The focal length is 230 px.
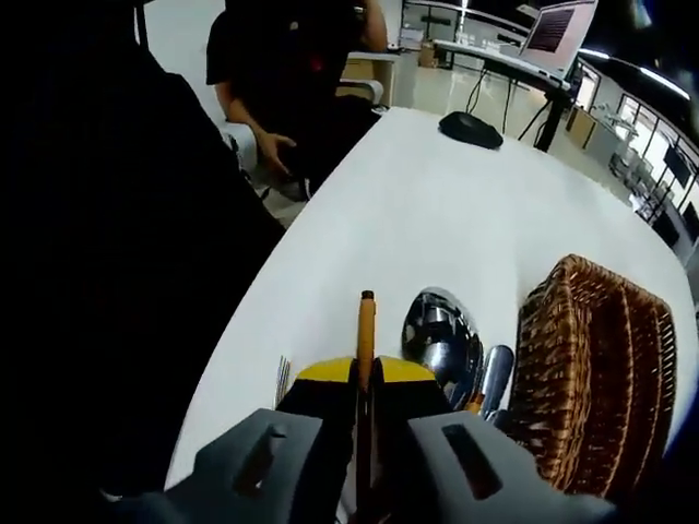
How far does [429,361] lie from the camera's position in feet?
0.379

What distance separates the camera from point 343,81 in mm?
747

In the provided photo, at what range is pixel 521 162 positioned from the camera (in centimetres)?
26.7

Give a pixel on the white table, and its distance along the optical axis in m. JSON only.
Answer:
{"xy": [437, 207], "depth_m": 0.196}

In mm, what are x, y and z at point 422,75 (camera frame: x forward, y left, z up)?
(2509, -882, 2612)

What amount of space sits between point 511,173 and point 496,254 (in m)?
0.160

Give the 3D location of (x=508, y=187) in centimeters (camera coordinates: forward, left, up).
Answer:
(22.4, -17.4, 8.1)

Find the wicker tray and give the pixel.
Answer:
(595,359)

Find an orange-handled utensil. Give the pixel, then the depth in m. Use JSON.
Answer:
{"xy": [366, 328], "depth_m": 0.125}

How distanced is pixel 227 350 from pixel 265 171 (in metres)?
0.492

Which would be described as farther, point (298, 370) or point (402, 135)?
point (402, 135)

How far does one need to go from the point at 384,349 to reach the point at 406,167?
0.613ft

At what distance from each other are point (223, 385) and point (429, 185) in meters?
0.240

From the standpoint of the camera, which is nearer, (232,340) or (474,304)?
(232,340)

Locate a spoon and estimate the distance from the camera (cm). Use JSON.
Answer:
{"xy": [442, 331], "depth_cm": 12.5}

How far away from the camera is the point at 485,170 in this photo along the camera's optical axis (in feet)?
0.787

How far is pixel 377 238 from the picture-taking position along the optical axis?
0.175 m

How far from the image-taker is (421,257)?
0.165m

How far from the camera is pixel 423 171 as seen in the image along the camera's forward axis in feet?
0.750

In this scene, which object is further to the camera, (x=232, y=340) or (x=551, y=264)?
(x=551, y=264)

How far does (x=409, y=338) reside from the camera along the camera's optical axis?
0.128 meters
